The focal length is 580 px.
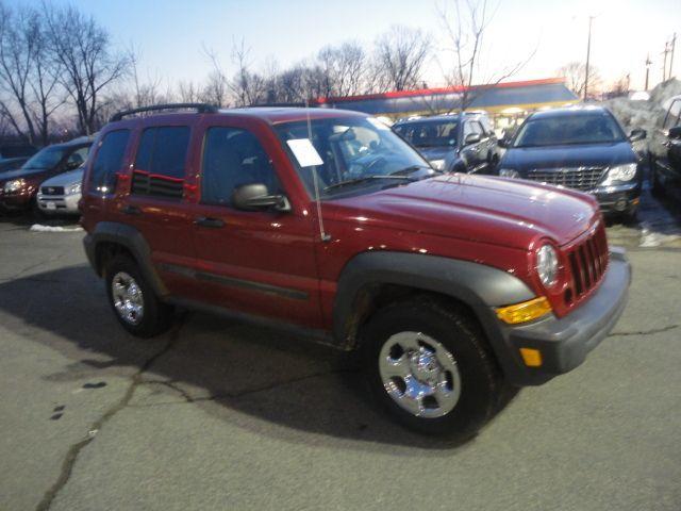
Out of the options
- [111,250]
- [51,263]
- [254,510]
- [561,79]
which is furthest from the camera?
[561,79]

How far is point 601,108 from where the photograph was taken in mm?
9055

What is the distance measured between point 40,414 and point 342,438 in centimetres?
206

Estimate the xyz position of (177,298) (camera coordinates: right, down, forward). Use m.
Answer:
(-1.29, 0.34, 4.55)

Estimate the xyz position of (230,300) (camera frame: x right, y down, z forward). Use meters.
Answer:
(-0.78, 0.32, 4.07)

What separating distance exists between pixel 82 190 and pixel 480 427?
412cm

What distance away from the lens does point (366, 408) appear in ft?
11.8

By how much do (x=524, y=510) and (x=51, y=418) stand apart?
295 centimetres

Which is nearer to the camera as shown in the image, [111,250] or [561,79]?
[111,250]

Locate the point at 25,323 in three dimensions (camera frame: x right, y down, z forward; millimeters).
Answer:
(-3202, 686, 5836)

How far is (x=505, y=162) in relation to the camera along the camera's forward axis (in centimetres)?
808

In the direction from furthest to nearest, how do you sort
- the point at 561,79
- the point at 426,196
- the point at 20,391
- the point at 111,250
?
the point at 561,79 → the point at 111,250 → the point at 20,391 → the point at 426,196

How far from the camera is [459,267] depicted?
2887mm

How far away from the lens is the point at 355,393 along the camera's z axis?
382 cm

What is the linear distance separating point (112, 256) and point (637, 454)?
434 cm

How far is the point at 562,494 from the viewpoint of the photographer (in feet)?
8.76

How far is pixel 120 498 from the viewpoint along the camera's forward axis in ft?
9.41

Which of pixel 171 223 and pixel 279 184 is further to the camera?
pixel 171 223

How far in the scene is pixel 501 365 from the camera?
2.91 m

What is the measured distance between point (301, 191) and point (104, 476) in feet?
6.33

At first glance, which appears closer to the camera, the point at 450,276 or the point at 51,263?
the point at 450,276

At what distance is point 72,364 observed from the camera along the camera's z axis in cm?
463

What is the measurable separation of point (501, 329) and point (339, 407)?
1.31 metres
